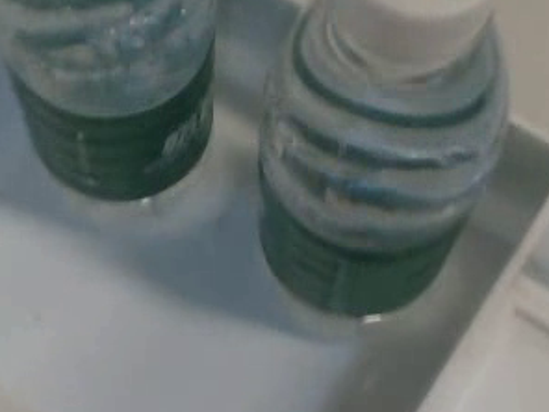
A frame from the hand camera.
the surface at (540, 258) depth estimate = 0.386 metres
Distance (the surface at (89, 0), the surface at (540, 258)) = 0.189 metres
the surface at (89, 0) observed depth = 0.271 metres
depth to the surface at (51, 377) = 0.379 metres
nearer of the surface at (76, 407) and the surface at (347, 12) = the surface at (347, 12)
sensor-to-surface at (286, 334) distance = 0.389 metres
the surface at (286, 334) ↔ the surface at (347, 12) distance = 0.181 metres
